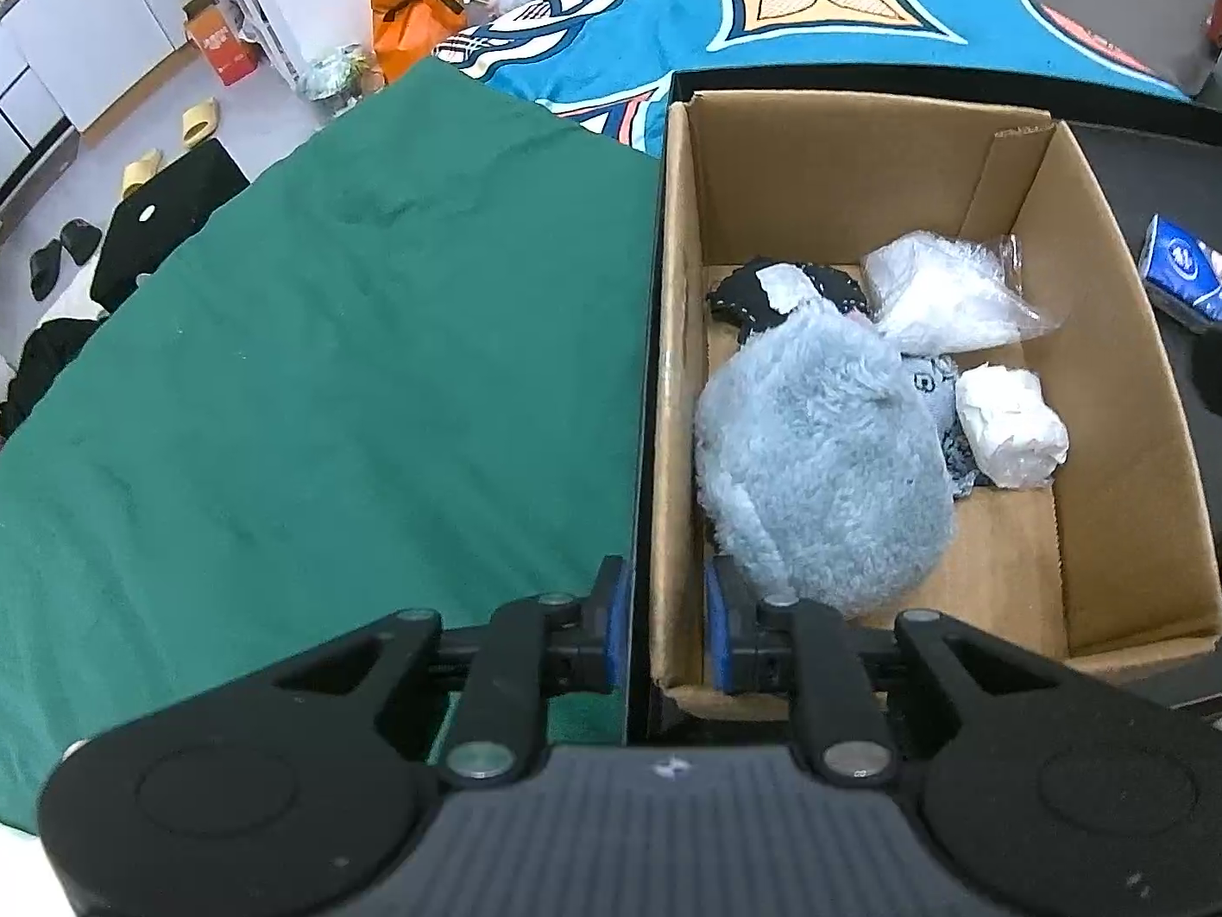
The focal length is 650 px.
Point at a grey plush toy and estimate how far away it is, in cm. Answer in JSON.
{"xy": [824, 486], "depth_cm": 14.1}
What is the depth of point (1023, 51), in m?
0.335
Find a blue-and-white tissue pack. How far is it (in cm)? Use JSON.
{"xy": [1179, 263], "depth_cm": 22.7}
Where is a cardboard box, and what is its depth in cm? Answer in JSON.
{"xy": [1098, 572], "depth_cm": 17.0}
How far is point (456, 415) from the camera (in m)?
0.267
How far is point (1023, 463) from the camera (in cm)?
19.5
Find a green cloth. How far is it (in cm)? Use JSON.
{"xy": [368, 400], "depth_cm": 27.7}
